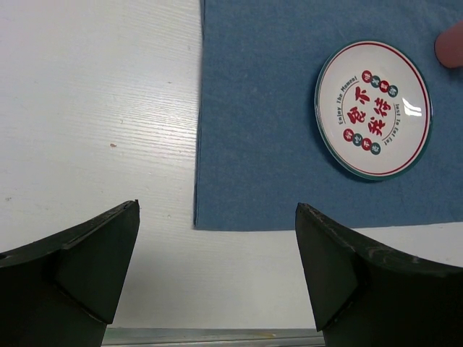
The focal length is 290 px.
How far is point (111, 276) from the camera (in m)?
0.116
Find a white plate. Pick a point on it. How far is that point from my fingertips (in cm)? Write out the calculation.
Where the fingertips would meet: pixel (215, 208), depth ≈ 14.9 cm
White plate: pixel (373, 112), depth ≈ 41.3 cm
Ahead = object depth - fingertip depth = 41.3 - 14.9 = 26.4 cm
Right of the fingertips ≈ 22.2 cm
Down from the fingertips ≈ -11.1 cm
Distance = sqrt(ahead^2 + right^2 + down^2) = sqrt(26.4^2 + 22.2^2 + (-11.1)^2) = 36.2 cm
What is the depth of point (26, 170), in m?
0.303
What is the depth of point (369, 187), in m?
0.407
